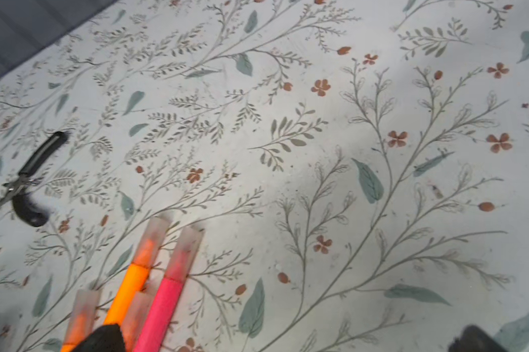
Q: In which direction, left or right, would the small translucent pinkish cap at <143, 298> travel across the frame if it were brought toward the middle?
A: right
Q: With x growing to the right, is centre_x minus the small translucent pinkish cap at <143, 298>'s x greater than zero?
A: yes
